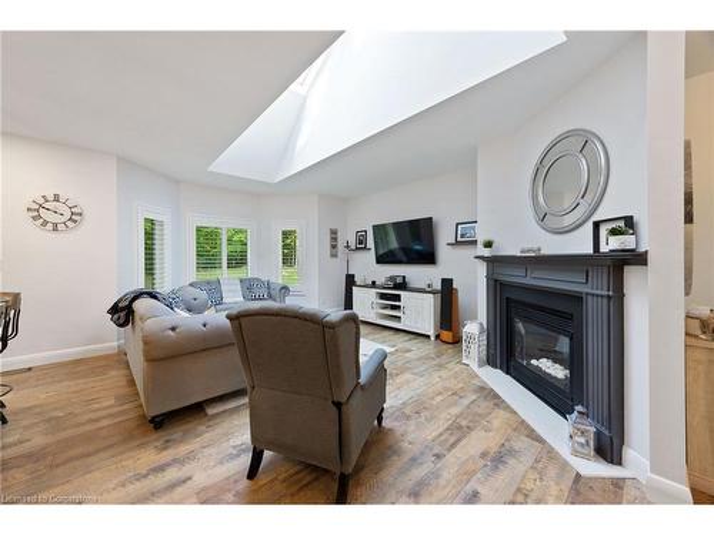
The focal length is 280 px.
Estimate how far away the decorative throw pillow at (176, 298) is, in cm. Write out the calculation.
Opposite edges: (180, 287), (185, 312)
Actual size: about 32.5 cm
Apparent size = sqrt((185 - 180)^2 + (312 - 287)^2) = 25 px
Depth = focal length * actual size / apparent size = 280 * 32.5 / 25 = 364.0 cm
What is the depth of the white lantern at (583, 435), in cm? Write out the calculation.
Opposite edges: (581, 405), (583, 458)
Actual size: about 32.8 cm
Apparent size = sqrt((583 - 581)^2 + (458 - 405)^2) = 53 px
Depth = focal length * actual size / apparent size = 280 * 32.8 / 53 = 173.3 cm
